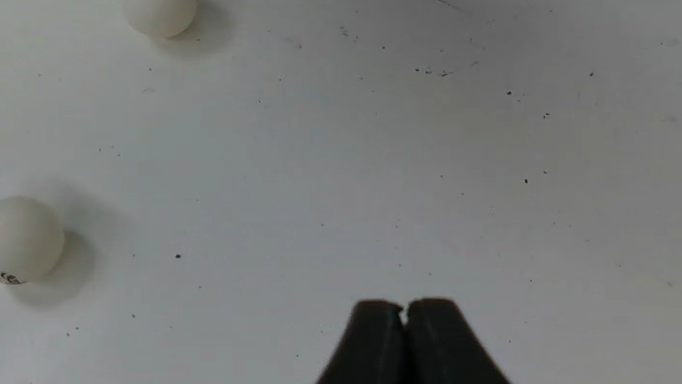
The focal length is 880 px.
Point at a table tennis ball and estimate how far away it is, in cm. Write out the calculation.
Location: (17, 229)
Endpoints: (17, 197), (17, 284)
Apparent size = 284 − 197 = 87 px
True size ≈ 4.0 cm
Depth = focal length × true size ÷ apparent size = 880 × 4.0 ÷ 87 = 40.5 cm
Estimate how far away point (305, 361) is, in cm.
41.2
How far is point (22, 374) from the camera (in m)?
0.411
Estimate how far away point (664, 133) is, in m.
0.466
